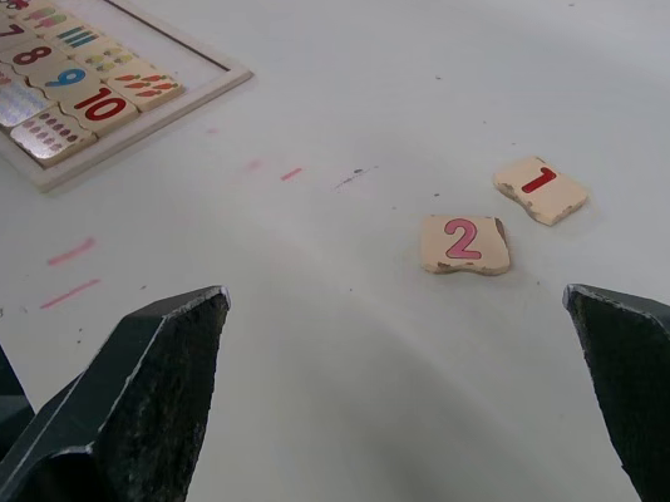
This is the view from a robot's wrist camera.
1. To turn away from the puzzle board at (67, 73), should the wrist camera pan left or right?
right
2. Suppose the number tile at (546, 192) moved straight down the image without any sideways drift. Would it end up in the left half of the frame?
no
